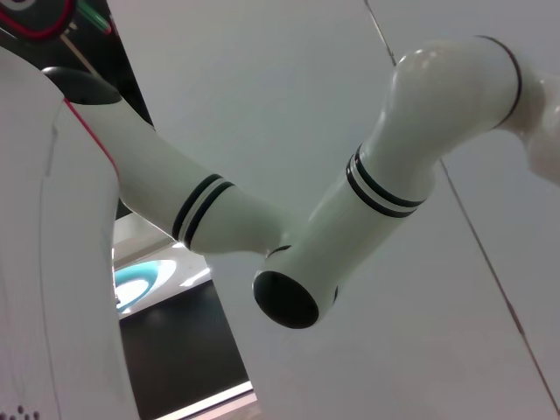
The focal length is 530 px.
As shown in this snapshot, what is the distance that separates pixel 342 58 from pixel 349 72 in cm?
2.5

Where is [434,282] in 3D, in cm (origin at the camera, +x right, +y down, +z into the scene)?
(22.3, 10.6, 79.8)

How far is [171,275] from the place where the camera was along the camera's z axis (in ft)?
10.852

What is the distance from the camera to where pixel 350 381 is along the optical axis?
82.8 centimetres

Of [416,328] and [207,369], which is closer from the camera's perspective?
[416,328]

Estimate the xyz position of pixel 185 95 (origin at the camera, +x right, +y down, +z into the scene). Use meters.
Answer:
(-0.172, -0.199, 0.913)

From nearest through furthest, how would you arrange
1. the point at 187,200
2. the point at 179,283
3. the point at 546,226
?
1. the point at 187,200
2. the point at 546,226
3. the point at 179,283

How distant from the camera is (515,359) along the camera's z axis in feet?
2.508

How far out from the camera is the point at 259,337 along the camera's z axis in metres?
0.873

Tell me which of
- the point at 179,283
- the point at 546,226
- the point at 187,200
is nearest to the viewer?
the point at 187,200

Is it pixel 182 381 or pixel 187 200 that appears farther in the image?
pixel 182 381

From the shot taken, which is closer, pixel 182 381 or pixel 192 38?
pixel 192 38

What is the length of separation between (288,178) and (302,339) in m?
0.262

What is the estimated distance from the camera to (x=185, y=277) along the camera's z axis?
3283 millimetres

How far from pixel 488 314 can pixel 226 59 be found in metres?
0.577

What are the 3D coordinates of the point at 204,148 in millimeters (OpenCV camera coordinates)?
(-139, -107, 901)

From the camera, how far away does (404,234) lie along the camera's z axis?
32.04 inches

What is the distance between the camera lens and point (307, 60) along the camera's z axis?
853mm

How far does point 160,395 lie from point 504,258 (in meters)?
3.238

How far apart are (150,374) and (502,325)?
320.9 cm

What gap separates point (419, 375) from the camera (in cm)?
80.0

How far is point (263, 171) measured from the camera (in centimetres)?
87.0

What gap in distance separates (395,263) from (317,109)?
0.272m
